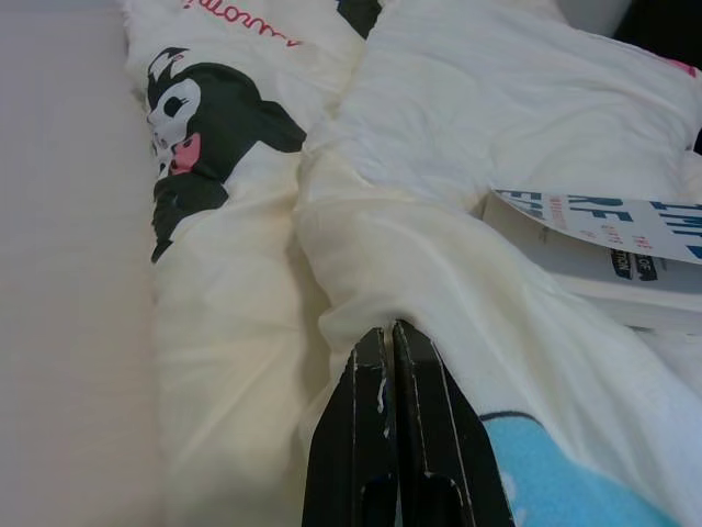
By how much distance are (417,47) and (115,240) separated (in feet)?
1.17

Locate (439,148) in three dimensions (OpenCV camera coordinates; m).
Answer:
(0.072, -0.096, 0.373)

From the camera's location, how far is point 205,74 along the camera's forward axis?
0.35 meters

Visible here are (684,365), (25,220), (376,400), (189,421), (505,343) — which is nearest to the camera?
(376,400)

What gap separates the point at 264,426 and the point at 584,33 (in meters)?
0.56

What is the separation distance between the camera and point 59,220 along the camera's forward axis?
0.34m

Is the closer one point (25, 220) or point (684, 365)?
point (684, 365)

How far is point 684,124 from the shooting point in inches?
18.24

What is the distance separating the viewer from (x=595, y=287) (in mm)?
274

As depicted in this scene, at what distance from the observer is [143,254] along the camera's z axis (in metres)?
0.32

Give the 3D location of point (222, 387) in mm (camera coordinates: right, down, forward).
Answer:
(-59, 55, 200)

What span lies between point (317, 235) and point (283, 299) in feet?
0.20

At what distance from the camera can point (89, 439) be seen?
228 mm

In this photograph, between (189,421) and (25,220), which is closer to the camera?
(189,421)

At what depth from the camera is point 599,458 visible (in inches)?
4.72

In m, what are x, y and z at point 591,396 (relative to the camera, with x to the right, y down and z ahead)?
(0.069, 0.039, 0.129)

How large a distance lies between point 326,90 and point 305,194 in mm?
223

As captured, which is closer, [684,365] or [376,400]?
[376,400]

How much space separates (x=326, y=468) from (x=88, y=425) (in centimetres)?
22.0

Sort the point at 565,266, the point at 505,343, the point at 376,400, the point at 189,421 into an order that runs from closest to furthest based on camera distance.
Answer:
the point at 376,400
the point at 505,343
the point at 189,421
the point at 565,266

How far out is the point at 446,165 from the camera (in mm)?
361

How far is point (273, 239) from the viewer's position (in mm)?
263

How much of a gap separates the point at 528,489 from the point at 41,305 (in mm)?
304
